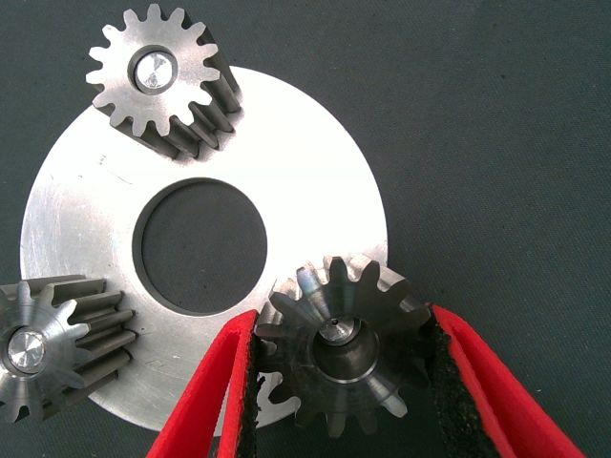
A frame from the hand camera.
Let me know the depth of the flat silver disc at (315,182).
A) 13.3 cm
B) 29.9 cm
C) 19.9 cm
A
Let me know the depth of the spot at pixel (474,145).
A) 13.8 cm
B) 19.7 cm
A
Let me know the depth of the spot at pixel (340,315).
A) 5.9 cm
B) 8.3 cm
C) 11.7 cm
B
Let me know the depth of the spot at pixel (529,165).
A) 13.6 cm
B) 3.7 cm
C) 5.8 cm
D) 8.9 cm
A
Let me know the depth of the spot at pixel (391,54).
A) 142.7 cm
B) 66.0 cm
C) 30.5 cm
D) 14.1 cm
D
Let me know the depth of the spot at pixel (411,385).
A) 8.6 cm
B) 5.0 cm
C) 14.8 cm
A
